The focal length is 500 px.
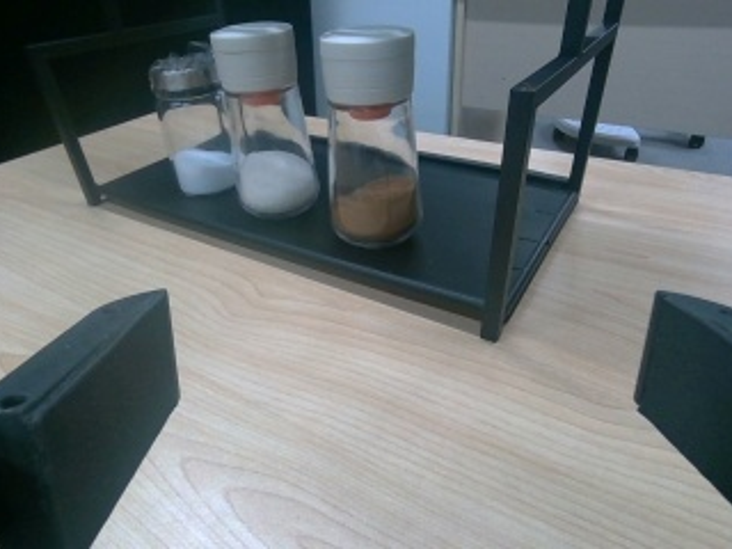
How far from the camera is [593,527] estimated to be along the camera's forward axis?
0.191 m

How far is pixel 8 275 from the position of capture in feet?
1.239

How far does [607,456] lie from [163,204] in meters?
0.399

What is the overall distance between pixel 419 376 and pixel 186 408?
0.122 metres

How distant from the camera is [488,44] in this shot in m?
1.638

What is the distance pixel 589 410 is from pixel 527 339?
56 mm

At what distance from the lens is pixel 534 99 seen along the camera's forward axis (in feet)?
0.649

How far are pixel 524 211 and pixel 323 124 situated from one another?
369 mm

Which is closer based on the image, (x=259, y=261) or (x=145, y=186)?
(x=259, y=261)

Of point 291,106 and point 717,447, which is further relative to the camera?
point 291,106

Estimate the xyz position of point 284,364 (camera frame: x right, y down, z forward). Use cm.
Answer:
(-4.5, 5.0, 27.7)

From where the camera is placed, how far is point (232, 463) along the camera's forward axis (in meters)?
0.223

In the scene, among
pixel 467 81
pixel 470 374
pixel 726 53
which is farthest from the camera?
pixel 467 81

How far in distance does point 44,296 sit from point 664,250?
44.6 cm

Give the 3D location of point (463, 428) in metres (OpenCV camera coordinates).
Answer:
(0.046, 0.073, 0.235)

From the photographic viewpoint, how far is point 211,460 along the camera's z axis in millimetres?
224

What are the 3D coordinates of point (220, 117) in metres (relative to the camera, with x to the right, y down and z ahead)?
(-0.132, -0.142, 0.449)

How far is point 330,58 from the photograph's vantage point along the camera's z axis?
293 millimetres

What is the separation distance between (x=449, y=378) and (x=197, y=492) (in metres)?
0.133

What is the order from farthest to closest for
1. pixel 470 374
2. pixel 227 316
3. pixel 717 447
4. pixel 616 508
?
pixel 227 316 → pixel 470 374 → pixel 616 508 → pixel 717 447

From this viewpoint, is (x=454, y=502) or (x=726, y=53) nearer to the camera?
(x=454, y=502)

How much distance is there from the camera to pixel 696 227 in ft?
1.267

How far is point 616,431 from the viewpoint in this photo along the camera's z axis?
0.229 meters
